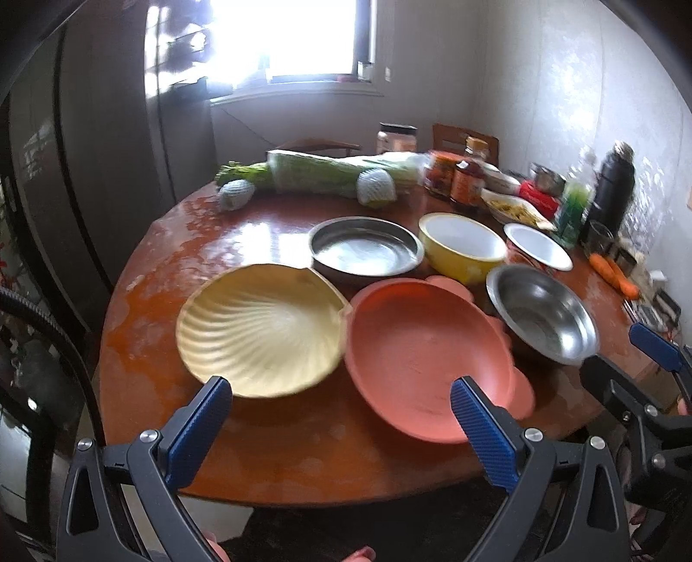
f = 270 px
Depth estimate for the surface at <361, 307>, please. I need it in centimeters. 22.3 cm
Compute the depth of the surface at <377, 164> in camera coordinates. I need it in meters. 0.442 m
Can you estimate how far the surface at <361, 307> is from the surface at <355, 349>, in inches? 1.6 in
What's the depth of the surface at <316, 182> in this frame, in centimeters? 44.8 cm
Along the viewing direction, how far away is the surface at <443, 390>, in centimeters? 19.0 cm
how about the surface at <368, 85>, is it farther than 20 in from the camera yes
